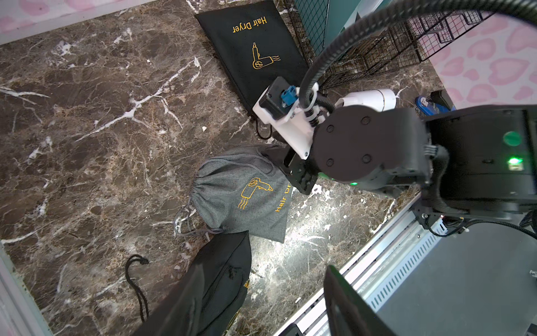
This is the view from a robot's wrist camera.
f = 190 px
### The grey pouch, relative to the gripper: left side or right side? Answer in a sentence.
The grey pouch is positioned to the gripper's left.

### How far is the grey pouch in front of your fingers, counting only the gripper's forward direction? Use mm. Answer in a sentence.
Along the tool axis, the grey pouch sits beyond the tool tip by 233mm.

